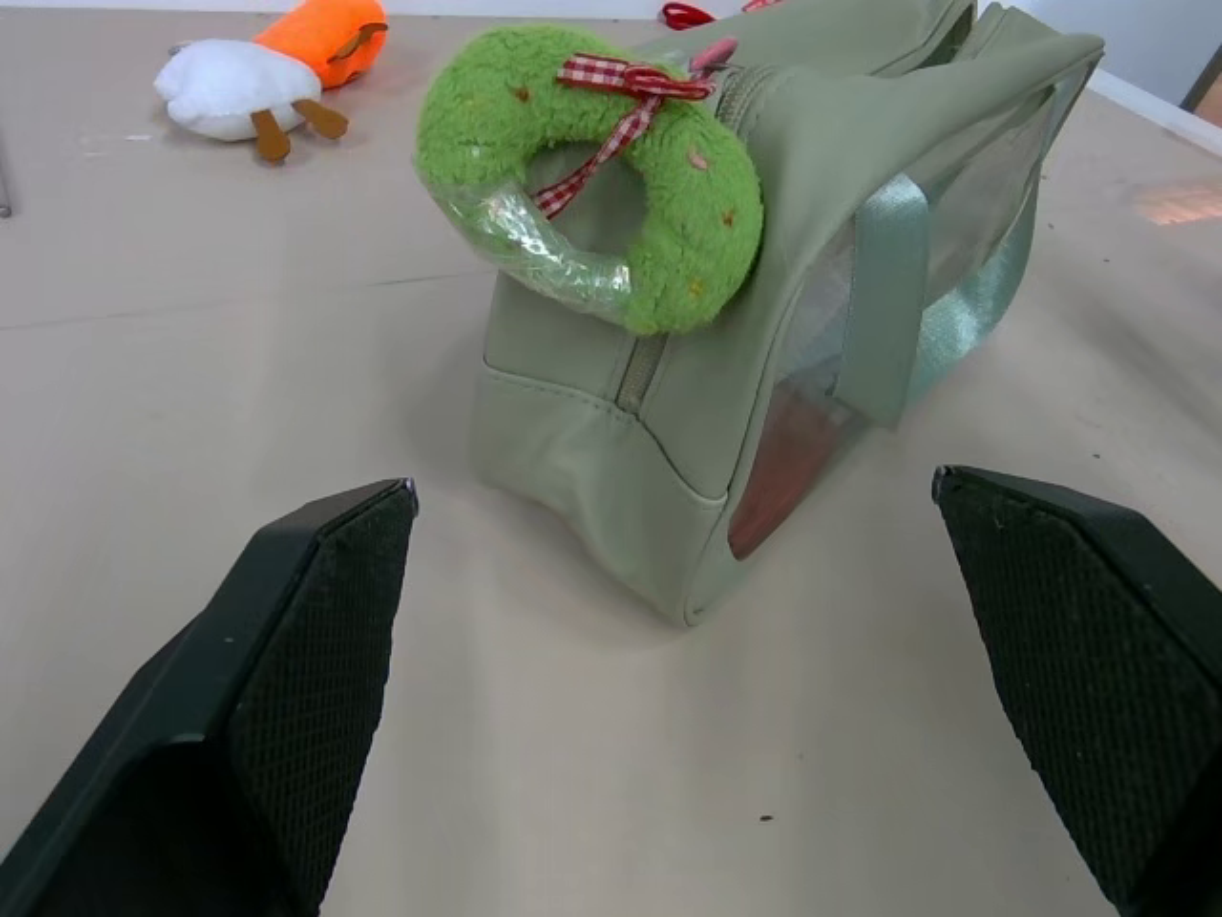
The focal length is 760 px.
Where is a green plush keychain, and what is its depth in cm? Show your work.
Pixel: (524, 90)
Edge pixels: (419, 125), (760, 226)
Size in pixels = sqrt((760 - 419)^2 + (226 - 125)^2) = 356 px
True size ≈ 7.8 cm
Depth = focal length * true size / size in pixels = 760 * 7.8 / 356 = 16.7 cm
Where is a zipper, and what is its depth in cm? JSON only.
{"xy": [745, 81], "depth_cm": 16.9}
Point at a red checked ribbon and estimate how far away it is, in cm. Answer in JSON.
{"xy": [604, 75], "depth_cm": 15.8}
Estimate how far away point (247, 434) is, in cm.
27.5
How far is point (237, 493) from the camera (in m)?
0.256
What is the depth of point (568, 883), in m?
0.187
